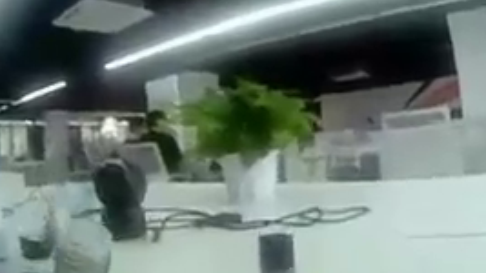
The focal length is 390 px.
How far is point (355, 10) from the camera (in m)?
4.39
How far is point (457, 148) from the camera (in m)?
1.19
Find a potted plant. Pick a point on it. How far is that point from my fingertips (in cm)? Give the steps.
Where the fingertips would meet: pixel (251, 262), depth: about 12.8 cm
Potted plant: pixel (244, 121), depth: about 92.5 cm
Ahead = object depth - fingertip depth = 92.5 - 12.8 = 79.7 cm
Right of the fingertips: about 4.8 cm
Down from the fingertips: about -1.7 cm
Straight-line distance = sqrt(ahead^2 + right^2 + down^2) = sqrt(79.7^2 + 4.8^2 + (-1.7)^2) = 79.9 cm
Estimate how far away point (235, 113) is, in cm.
93.0
